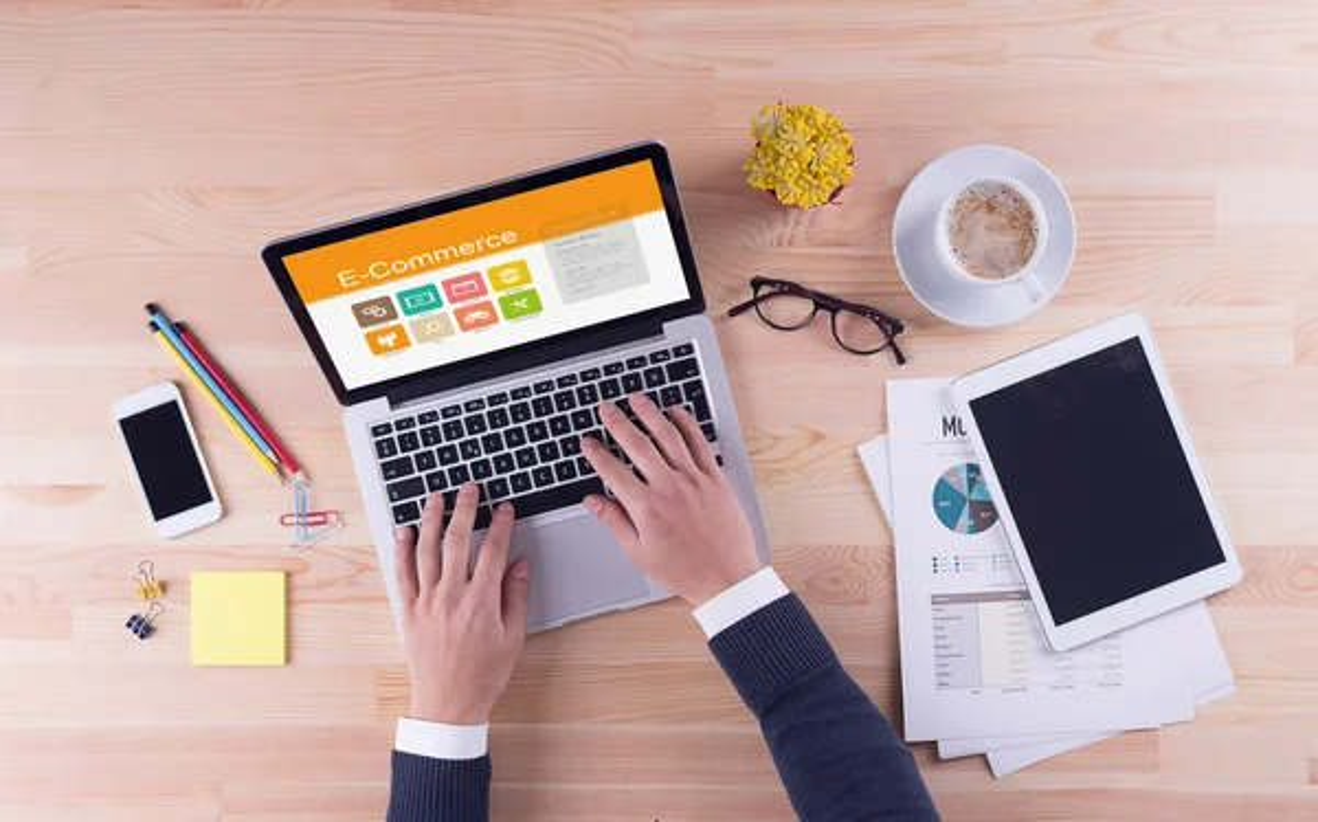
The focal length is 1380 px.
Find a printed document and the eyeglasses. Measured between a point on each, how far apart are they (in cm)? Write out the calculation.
Printed document: at (987, 605), depth ~ 114.5 cm
Eyeglasses: at (809, 304), depth ~ 115.0 cm
Difference in the image plane ~ 29.1 cm
Depth difference = 115.0 - 114.5 = 0.5 cm
Straight-line distance = sqrt(difference in the image plane**2 + depth difference**2) = sqrt(29.1**2 + 0.5**2) = 29.1 cm
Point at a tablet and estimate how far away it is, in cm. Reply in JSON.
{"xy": [1097, 482], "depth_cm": 113.2}
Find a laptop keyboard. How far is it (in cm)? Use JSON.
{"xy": [530, 436], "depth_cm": 112.6}
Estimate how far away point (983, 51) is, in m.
1.143
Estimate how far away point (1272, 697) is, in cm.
114.7
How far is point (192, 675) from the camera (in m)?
1.172
